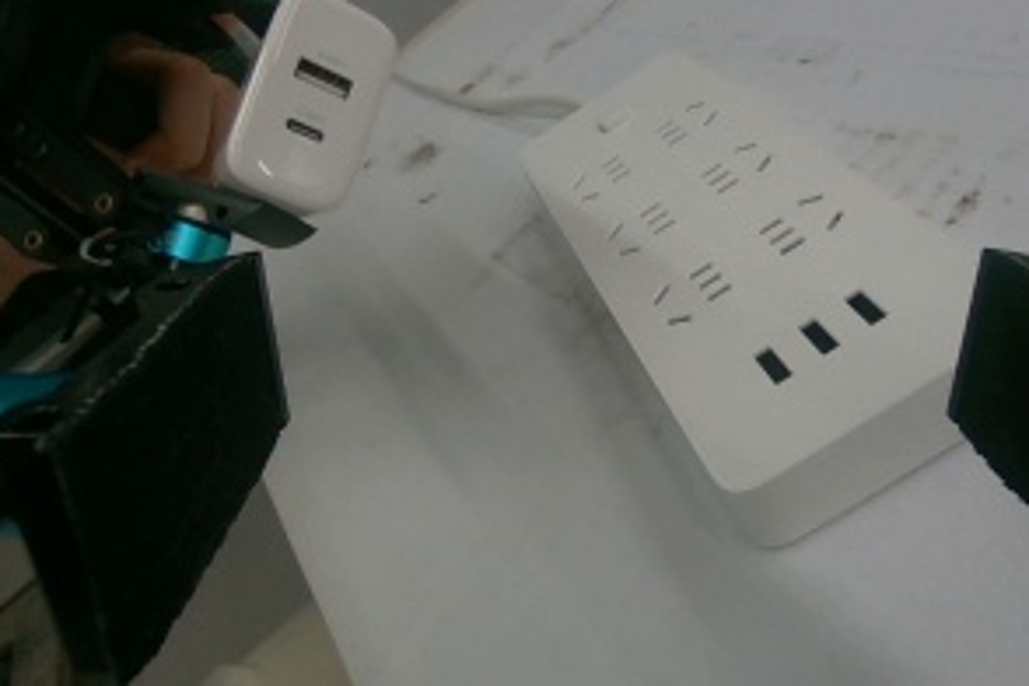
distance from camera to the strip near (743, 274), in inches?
8.9
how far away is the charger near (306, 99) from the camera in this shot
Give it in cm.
16.8
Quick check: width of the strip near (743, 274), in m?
0.085
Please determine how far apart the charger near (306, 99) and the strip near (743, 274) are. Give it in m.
0.130
